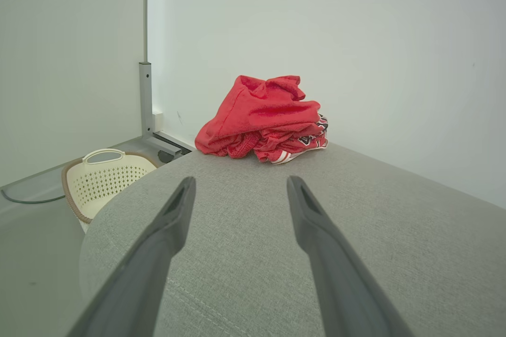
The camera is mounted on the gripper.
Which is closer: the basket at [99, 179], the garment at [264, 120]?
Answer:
Closer: the garment
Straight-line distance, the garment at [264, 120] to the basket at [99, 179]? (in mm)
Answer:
I'd say 674 mm.
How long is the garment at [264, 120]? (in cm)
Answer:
20.9 cm.
